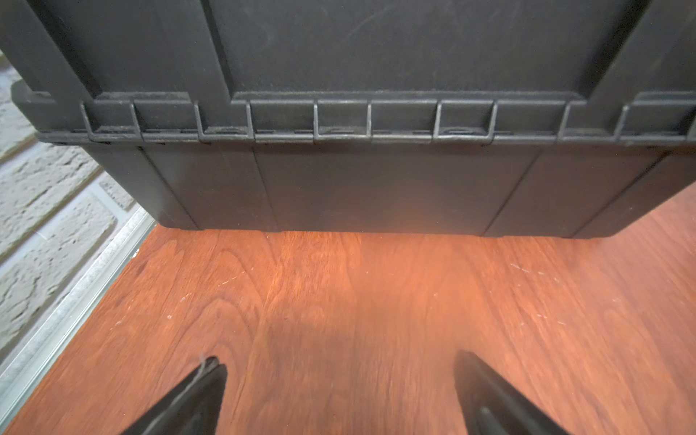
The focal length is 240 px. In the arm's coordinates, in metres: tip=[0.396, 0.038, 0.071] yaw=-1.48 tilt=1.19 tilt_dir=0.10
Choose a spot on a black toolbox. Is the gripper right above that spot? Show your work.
Black toolbox: at (475, 116)
Going straight down, the gripper lands at: (347, 389)
Offset right in the image ≈ 0.064 m
Offset up in the image ≈ 0.086 m
Image right, in the arm's axes = (cos(yaw), sin(yaw)) = (cos(-1.48), sin(-1.48)) = (0.091, -0.996)
Image up, in the arm's axes = (-sin(yaw), cos(yaw)) = (0.996, 0.091)
Move = offset right × image right + offset up × image up = 0.064 × (0.091, -0.996) + 0.086 × (0.996, 0.091) = (0.091, -0.056) m
Goal = tip + move = (0.396, 0.038) + (0.091, -0.056) = (0.487, -0.018) m
Length of the move = √(0.091² + (-0.056)²) = 0.107 m
Lined up (within 0.02 m)? 0.107 ≥ 0.02, so no
